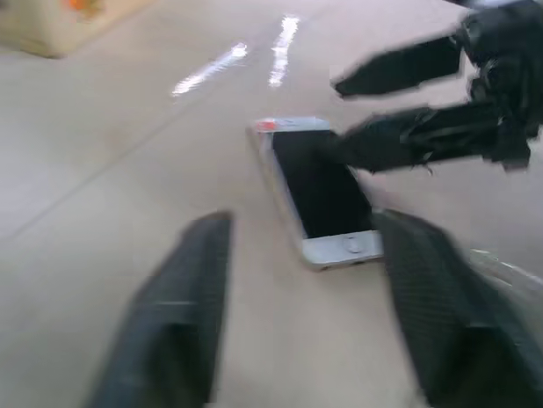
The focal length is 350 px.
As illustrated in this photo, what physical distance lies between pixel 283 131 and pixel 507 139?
0.13 meters

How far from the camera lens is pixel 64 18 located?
246mm

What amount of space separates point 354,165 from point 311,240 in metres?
0.05

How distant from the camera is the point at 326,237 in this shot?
18.1 cm

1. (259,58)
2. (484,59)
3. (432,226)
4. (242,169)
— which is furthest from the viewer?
(259,58)

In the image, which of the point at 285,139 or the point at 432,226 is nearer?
the point at 432,226

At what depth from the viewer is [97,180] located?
0.618ft

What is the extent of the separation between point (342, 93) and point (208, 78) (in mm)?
114

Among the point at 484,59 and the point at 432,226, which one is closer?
the point at 432,226

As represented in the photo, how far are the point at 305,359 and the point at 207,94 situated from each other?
0.663ft

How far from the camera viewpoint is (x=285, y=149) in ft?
0.74

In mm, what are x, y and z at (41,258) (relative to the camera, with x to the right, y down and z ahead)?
(-101, 24, 151)

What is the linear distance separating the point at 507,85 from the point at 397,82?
0.245 ft

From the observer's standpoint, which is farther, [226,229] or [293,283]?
[293,283]

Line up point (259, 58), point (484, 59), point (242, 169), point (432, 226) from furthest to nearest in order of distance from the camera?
point (259, 58) → point (242, 169) → point (484, 59) → point (432, 226)

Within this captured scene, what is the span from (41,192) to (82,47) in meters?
0.16

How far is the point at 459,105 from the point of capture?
15.3cm

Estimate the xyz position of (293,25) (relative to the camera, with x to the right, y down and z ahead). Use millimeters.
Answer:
(23, -182, 353)

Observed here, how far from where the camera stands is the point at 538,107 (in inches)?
5.74

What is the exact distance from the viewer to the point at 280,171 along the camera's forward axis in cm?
21.0

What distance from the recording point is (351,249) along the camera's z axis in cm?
17.9

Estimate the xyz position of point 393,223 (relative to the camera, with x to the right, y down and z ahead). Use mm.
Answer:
(31, 5, 89)

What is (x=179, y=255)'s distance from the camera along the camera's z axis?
0.07 metres
